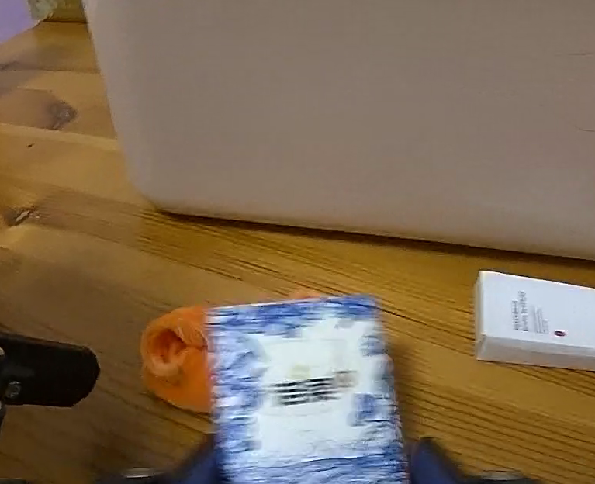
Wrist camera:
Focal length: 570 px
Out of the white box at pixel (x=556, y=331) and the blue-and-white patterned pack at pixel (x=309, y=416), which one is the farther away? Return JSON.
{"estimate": "white box"}

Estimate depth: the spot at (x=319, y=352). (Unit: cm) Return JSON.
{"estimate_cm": 13.3}

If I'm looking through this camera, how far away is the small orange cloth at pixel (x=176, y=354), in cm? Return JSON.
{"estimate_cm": 16.3}

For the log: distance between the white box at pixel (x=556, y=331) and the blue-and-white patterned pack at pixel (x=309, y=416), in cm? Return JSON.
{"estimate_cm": 9.5}

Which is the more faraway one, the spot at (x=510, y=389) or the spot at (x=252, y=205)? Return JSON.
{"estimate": "spot at (x=252, y=205)"}

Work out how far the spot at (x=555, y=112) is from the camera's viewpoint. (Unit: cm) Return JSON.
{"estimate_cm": 16.8}

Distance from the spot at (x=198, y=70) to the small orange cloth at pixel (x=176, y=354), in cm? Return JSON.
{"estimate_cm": 9.1}

